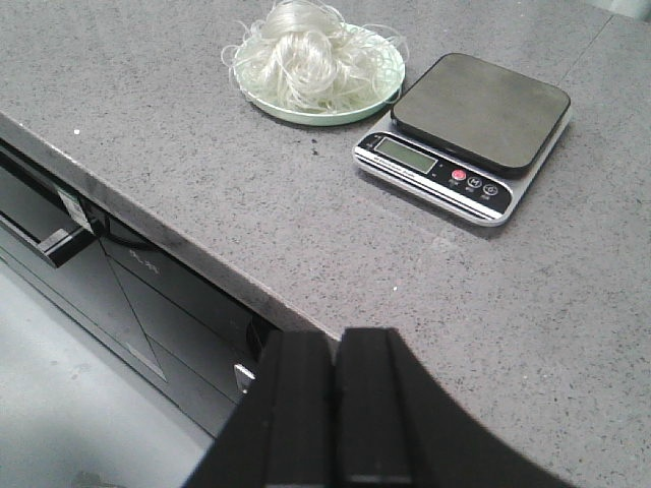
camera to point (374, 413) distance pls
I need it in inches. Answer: 3.2 inches
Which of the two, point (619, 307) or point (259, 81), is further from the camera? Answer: point (259, 81)
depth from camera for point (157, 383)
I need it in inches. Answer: 43.4 inches
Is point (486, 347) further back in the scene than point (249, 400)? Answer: yep
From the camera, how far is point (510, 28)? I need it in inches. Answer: 25.5 inches
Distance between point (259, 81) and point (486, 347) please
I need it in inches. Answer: 12.7 inches
